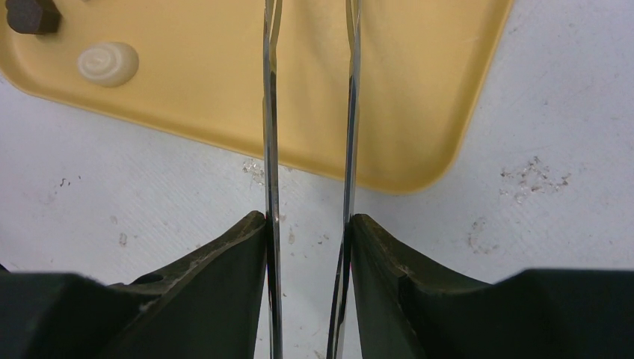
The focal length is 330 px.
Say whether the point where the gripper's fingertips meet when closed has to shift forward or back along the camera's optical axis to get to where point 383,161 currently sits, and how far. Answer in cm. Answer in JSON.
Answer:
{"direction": "forward", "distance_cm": 5.1}

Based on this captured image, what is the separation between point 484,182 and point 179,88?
0.201 meters

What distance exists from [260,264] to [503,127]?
0.157 metres

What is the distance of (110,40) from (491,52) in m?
0.231

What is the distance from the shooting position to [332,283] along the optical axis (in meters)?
0.229

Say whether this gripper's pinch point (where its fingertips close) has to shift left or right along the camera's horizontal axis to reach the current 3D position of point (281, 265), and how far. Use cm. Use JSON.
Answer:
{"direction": "left", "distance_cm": 2.1}

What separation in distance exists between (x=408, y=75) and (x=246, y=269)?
0.471 feet

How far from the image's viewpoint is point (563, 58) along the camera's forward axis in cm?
17.4

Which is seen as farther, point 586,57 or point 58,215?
point 58,215

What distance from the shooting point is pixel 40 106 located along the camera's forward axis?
232 millimetres

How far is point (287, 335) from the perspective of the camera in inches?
9.65

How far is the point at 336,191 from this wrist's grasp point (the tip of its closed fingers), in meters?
0.066

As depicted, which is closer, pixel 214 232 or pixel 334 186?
pixel 334 186

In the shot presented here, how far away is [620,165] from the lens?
7.18 inches

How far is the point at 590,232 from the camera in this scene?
0.635ft

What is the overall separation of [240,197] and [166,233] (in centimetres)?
6.8

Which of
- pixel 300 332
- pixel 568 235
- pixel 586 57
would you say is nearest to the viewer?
pixel 586 57

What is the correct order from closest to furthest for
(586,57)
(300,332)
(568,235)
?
(586,57) → (568,235) → (300,332)

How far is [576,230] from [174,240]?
0.268 meters

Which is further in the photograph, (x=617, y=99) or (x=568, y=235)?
(x=568, y=235)

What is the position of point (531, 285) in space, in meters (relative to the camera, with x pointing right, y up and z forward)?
(0.022, -0.011, 0.033)

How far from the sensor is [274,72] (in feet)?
0.650

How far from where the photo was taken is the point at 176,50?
0.670 feet

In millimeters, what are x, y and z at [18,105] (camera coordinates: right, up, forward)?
(-217, 53, 234)

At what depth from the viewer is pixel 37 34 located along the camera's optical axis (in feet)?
0.708

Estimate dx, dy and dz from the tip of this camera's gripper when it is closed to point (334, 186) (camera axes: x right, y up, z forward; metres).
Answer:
(0.016, 0.013, 0.062)

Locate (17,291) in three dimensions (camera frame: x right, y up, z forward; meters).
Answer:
(-0.030, -0.011, 0.032)
